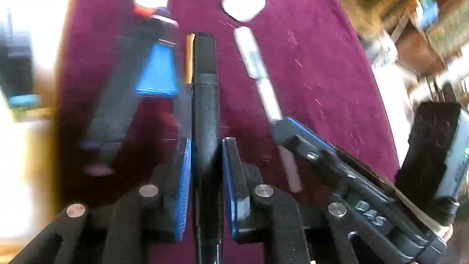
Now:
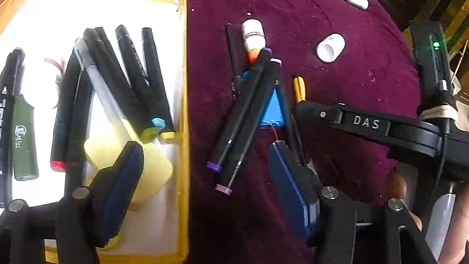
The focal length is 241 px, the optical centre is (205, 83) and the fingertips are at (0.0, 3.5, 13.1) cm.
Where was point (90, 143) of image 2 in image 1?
out of view
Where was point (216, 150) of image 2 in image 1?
[89, 123]
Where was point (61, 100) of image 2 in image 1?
out of view
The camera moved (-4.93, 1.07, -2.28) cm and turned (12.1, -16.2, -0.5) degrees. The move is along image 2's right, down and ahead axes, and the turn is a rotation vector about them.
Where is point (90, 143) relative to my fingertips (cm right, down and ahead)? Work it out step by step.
In image 1: out of view, so can't triangulate
Depth by eye ≈ 15.5 cm
Right of the camera ≈ -8.3 cm
Down from the camera ≈ 4.3 cm
Offset = (right, down, depth) − fingertips = (-8.3, 4.3, 15.5) − (0.0, 3.5, 13.1) = (-8.3, 0.8, 2.4) cm
Between the fingers? no
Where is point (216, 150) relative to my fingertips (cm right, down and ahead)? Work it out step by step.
In image 1: (89, 123)
Lens distortion: too large to triangulate
Depth by eye ≈ 19.9 cm
Right of the camera ≈ 1.0 cm
Down from the camera ≈ 5.7 cm
Offset = (right, down, depth) − fingertips = (1.0, 5.7, 19.9) − (0.0, 3.5, 13.1) = (1.0, 2.2, 6.8) cm
Between the fingers? no
